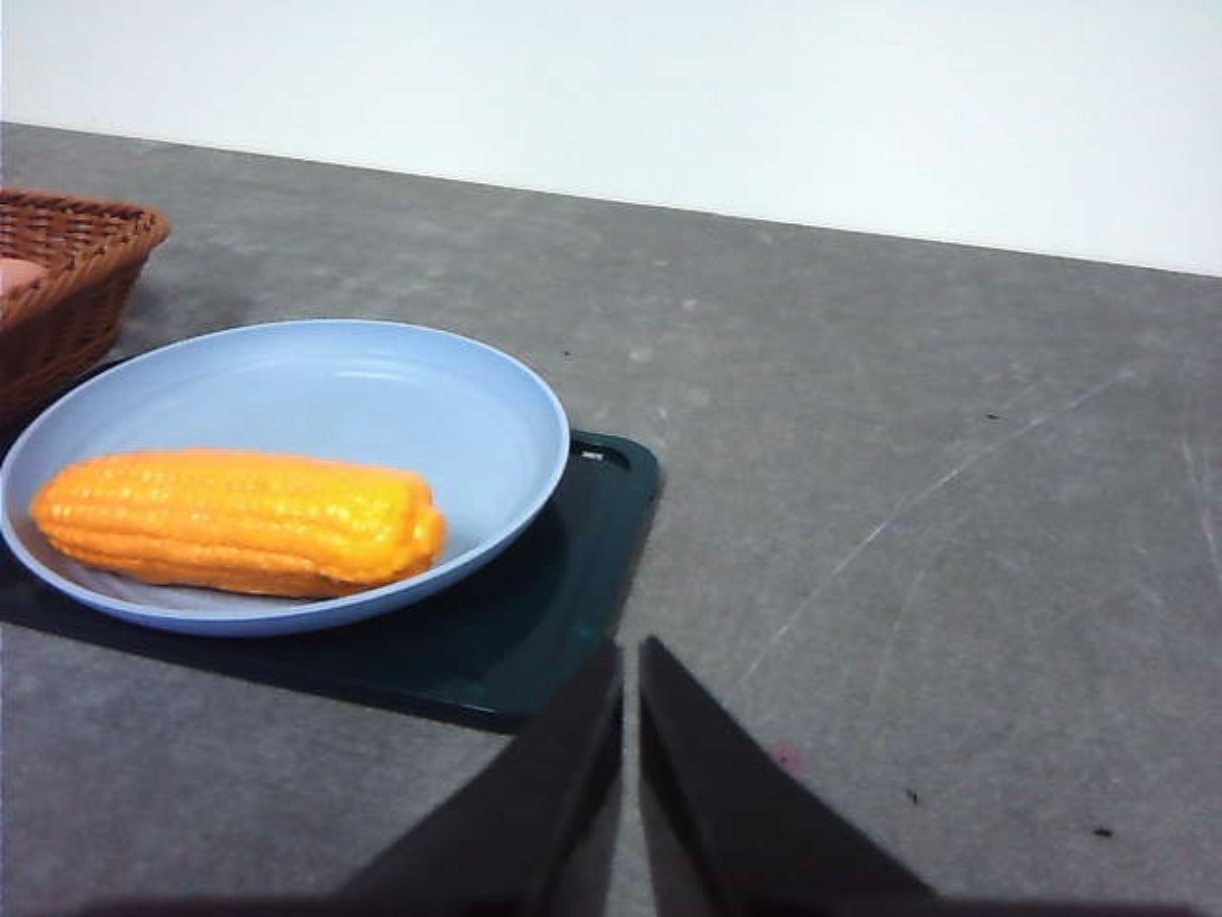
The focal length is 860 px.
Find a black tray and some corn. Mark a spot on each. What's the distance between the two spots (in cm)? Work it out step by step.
Black tray: pixel (478, 654), depth: about 27.7 cm
Corn: pixel (235, 520), depth: about 26.3 cm
Difference across the image: about 8.4 cm
Depth difference = 27.7 - 26.3 = 1.4 cm
Distance = sqrt(difference across the image^2 + depth difference^2) = sqrt(8.4^2 + 1.4^2) = 8.5 cm
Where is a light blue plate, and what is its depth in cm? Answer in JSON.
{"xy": [430, 402], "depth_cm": 38.6}
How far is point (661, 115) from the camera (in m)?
0.658
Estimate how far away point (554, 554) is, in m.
0.323
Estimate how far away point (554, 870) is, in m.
0.070
